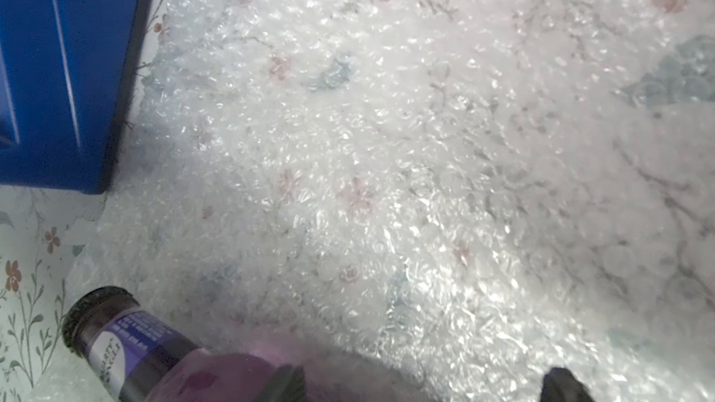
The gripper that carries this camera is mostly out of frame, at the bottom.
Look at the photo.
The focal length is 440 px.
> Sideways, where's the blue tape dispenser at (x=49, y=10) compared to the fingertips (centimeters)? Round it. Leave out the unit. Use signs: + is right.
-17
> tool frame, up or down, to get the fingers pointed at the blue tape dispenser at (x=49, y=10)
up
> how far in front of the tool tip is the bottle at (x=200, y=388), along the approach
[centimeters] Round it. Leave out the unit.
4
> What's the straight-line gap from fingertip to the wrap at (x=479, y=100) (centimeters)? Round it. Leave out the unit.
10
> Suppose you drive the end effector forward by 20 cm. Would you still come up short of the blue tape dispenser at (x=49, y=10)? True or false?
False.
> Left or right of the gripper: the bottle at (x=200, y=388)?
left
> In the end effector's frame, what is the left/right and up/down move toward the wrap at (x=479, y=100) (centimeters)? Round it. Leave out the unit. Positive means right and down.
[2, -3]
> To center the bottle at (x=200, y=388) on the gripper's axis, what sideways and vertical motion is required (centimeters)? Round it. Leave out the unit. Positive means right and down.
[-8, 5]
